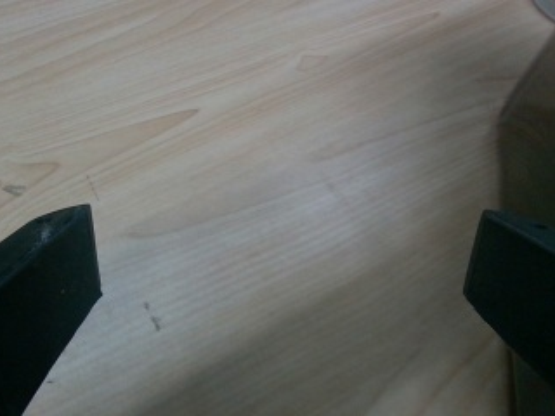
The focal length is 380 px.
Query: Straight-line distance, the bare counter located at (226, 174) to the point at (526, 99)?
Result: 17.4 centimetres
Query: Measure the straight-line distance from the point at (500, 85) to the point at (158, 330).
Result: 22.3 centimetres
Query: Estimate depth: the bare counter located at (226, 174).
Result: 17.3 centimetres
Query: Looking at this photo, what's the depth of the point at (526, 99)?
Result: 22.0 centimetres
Query: Given 7 centimetres, is the point at (238, 285) nearer the camera than that?
Result: nope
Query: From this vantage point, how far off is the point at (500, 85)?
Result: 22.3 centimetres
Query: What's the distance from my viewpoint to the point at (94, 215)?
Result: 15.5 centimetres
Query: Is distance camera to the point at (455, 366) smaller than 8 centimetres?
Result: nope
